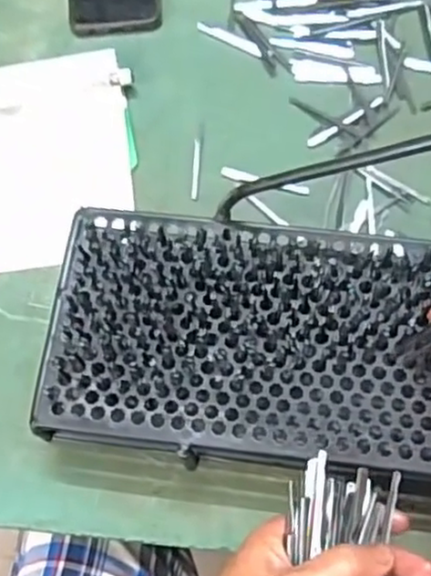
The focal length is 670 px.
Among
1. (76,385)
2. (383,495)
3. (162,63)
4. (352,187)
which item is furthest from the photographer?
(162,63)

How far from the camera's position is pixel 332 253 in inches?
16.13

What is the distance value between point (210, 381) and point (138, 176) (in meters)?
0.203

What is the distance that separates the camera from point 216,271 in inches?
16.29

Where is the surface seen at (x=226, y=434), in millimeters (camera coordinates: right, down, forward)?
(6, 84, 378)

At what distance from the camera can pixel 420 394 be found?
0.380m

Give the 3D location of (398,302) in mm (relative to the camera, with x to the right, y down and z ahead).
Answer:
(109, 9, 397)

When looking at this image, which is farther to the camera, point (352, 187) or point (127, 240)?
point (352, 187)

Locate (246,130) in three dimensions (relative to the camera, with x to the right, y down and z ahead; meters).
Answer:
(0.025, -0.124, 0.534)

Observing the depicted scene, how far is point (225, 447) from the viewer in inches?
14.82

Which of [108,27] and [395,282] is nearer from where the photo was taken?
[395,282]

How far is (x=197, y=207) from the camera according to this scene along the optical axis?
0.511 m

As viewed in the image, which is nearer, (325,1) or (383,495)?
(383,495)

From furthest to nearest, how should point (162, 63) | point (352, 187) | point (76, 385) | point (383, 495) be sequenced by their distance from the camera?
point (162, 63) > point (352, 187) > point (76, 385) > point (383, 495)

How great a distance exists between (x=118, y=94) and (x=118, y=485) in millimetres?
303

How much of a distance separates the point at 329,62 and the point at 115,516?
0.385 m

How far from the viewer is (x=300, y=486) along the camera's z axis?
34.9 cm

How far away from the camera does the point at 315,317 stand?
0.397 m

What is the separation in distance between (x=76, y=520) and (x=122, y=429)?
3.74 inches

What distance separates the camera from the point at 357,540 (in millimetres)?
343

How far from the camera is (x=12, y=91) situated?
21.59 inches

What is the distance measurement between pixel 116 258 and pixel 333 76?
0.826 ft

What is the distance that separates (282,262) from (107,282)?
0.353ft
